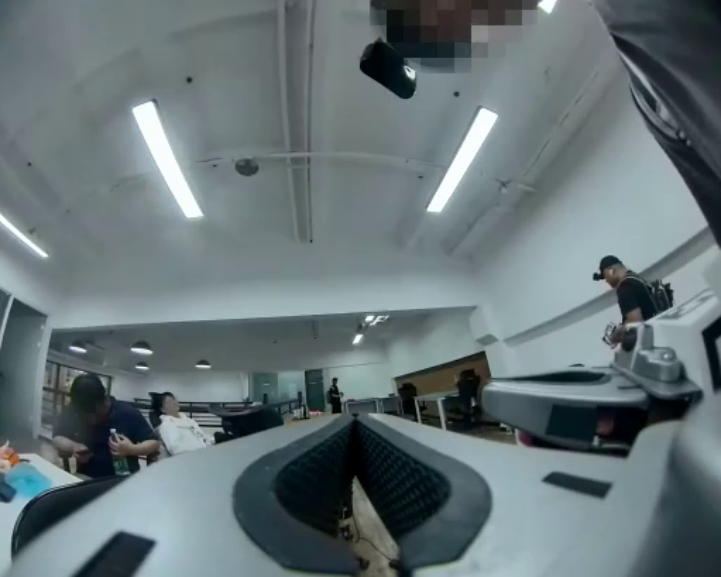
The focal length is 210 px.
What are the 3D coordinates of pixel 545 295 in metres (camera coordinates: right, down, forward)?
(2.511, 0.045, 2.406)

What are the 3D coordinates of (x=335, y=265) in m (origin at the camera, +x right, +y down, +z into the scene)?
(-0.395, -0.357, 3.316)

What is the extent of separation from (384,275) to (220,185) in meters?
2.720

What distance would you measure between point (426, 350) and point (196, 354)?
5.806m

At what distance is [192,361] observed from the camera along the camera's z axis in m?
4.146

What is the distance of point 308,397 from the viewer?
4535mm

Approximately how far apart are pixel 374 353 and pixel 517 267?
360.4cm

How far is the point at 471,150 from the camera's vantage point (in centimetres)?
176.1

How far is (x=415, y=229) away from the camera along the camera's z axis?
10.548 feet

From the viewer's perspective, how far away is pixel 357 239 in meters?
3.616

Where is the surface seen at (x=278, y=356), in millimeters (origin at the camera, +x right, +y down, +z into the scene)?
(-1930, 1585, 4647)

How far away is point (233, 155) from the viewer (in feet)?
7.025

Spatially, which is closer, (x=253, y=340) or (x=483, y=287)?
(x=483, y=287)

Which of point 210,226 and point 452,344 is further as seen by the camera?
point 452,344

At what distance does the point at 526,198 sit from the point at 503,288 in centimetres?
142.7

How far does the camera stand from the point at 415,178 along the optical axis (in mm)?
2729

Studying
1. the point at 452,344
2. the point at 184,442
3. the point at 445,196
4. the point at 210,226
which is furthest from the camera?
the point at 452,344

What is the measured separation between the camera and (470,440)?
0.068 m

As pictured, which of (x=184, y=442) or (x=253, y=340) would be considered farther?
(x=253, y=340)

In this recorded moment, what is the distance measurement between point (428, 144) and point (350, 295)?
89.14 inches

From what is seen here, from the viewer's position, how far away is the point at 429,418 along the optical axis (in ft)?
15.396

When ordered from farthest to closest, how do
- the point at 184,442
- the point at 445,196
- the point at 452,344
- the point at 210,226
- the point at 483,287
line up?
the point at 452,344
the point at 483,287
the point at 210,226
the point at 445,196
the point at 184,442

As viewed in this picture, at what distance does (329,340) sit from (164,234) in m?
4.066
